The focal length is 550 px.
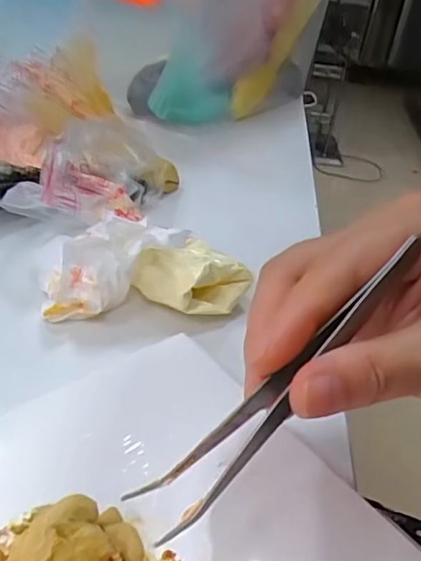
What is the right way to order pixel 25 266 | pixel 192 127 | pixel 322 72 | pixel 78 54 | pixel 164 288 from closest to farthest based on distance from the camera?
1. pixel 164 288
2. pixel 25 266
3. pixel 78 54
4. pixel 192 127
5. pixel 322 72

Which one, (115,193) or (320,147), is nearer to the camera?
(115,193)

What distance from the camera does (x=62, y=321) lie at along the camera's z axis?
295 mm

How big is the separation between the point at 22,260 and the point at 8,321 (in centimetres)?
4.9

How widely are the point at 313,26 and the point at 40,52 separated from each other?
11.31 inches

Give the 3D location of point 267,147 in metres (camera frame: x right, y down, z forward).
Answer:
(0.055, -0.128, 0.539)

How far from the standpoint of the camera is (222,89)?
569 mm

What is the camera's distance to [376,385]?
0.514ft

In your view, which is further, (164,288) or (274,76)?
(274,76)

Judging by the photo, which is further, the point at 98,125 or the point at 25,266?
the point at 98,125

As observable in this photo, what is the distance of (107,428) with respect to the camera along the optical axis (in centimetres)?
23.9

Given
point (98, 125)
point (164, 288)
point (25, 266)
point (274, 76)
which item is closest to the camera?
point (164, 288)

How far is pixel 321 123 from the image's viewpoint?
2.569m

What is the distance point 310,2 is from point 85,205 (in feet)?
1.295

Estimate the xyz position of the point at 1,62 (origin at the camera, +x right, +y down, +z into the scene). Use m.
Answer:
(-0.179, -0.186, 0.482)

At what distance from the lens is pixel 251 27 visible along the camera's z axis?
538 millimetres

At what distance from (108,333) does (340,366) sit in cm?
16.8

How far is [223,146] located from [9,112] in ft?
0.651

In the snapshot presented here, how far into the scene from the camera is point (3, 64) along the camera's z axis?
1.585 feet

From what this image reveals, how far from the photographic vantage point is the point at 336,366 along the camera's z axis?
15.5cm

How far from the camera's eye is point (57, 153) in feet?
0.987

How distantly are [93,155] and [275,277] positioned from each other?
7.94 inches

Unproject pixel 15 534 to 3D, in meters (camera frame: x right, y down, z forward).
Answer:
(-0.057, 0.075, 0.157)
